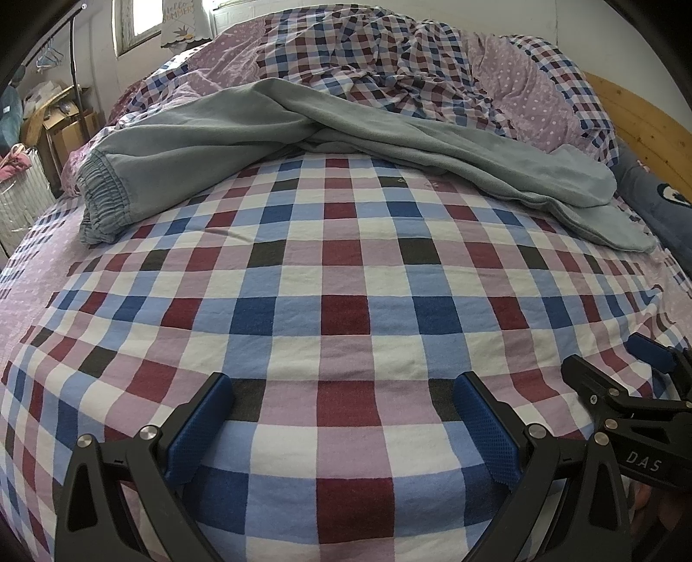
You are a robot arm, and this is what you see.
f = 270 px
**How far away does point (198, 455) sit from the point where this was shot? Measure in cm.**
The camera is 7.6 centimeters from point (198, 455).

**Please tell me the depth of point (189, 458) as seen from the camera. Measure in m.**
That's 0.070 meters.

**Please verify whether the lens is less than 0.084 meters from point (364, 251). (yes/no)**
No.

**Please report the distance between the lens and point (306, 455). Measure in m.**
Maybe 0.091 meters.

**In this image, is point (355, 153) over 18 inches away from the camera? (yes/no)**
No.

